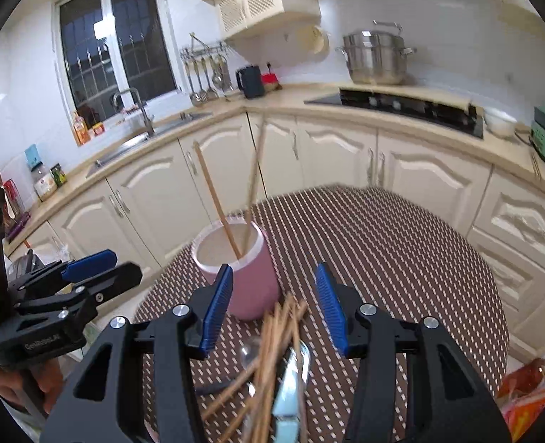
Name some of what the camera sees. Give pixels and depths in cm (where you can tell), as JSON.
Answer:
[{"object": "steel pot", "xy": [374, 58], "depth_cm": 62.2}, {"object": "pink cup", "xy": [251, 282], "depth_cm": 23.1}, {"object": "spoon", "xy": [250, 349], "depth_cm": 23.7}, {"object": "hob", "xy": [398, 99], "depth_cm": 64.8}, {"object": "light-blue handled utensil", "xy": [285, 421]}, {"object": "sink", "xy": [137, 142]}]

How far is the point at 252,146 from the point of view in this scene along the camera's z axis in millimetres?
1309

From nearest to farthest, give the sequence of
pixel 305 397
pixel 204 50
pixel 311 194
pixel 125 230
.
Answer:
pixel 305 397
pixel 311 194
pixel 125 230
pixel 204 50

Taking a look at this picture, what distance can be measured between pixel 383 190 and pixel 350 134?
379 millimetres

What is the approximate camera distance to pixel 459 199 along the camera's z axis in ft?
1.64

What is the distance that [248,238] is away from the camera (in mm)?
261

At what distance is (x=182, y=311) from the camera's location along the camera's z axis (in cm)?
7.7

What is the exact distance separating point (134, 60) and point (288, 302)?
6.110 feet

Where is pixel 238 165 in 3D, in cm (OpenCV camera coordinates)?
(-20.7, -34.3, 131.7)

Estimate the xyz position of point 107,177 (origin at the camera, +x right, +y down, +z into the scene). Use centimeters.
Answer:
(-82.0, -21.0, 86.3)

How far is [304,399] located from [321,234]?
0.869 feet

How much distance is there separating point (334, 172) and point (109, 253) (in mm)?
875

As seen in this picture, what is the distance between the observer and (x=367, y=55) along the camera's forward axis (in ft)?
2.06

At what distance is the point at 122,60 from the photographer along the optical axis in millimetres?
1019

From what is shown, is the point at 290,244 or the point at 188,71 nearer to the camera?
the point at 290,244

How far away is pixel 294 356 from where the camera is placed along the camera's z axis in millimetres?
218

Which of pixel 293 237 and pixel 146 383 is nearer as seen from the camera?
pixel 146 383

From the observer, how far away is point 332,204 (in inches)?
17.33
